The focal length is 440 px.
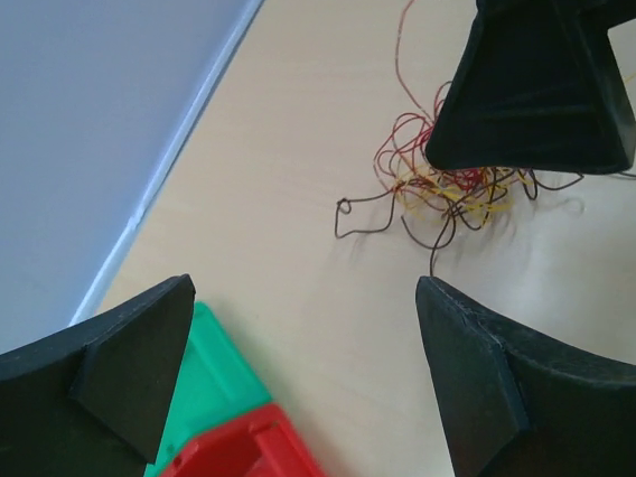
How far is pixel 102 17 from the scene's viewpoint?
1.557 feet

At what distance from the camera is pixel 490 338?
3.54 inches

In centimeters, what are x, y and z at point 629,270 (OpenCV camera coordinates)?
(19.8, 2.0, 27.4)

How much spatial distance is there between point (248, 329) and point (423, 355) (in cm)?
16.1

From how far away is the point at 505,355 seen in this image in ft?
0.271

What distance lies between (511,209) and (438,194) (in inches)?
2.17

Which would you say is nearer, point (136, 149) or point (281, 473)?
point (281, 473)

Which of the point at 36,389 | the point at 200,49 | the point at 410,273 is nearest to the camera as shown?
the point at 36,389

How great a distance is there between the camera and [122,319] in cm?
10.4

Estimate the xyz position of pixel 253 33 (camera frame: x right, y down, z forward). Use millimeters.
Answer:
(-86, -275, 582)

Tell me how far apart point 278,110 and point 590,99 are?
15.80 inches

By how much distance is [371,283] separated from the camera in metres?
0.355

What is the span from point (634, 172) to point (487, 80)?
0.716 ft

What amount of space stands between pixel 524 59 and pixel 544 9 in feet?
0.054

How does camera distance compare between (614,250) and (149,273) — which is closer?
(614,250)

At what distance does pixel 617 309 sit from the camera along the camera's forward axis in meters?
0.269

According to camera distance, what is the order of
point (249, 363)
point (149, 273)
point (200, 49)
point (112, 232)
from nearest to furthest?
point (249, 363), point (149, 273), point (112, 232), point (200, 49)

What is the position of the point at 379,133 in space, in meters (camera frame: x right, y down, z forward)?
(0.058, -0.099, 0.413)

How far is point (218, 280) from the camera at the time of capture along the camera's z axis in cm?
43.4

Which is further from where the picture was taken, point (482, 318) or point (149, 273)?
point (149, 273)

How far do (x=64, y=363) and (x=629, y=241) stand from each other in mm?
321

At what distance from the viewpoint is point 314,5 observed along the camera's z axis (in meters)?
0.544

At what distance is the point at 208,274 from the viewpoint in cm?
44.4
